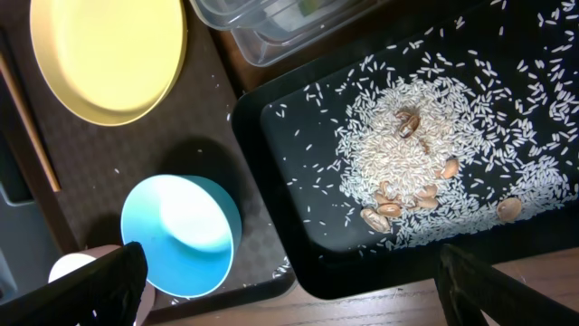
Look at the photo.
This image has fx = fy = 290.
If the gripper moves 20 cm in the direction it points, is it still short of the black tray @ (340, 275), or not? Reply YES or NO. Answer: NO
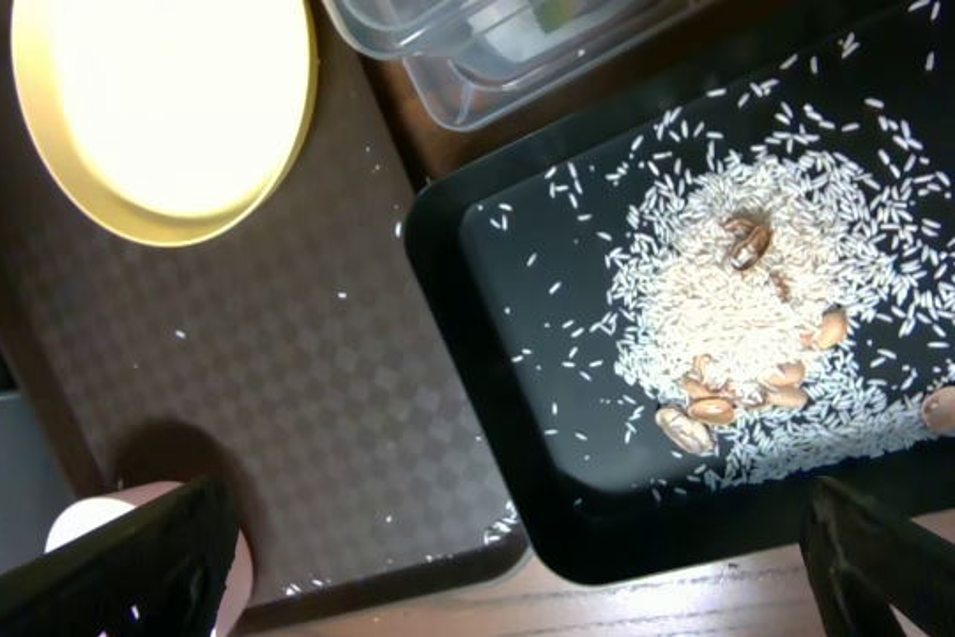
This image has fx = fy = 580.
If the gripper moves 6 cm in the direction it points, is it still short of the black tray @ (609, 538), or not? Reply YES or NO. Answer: YES
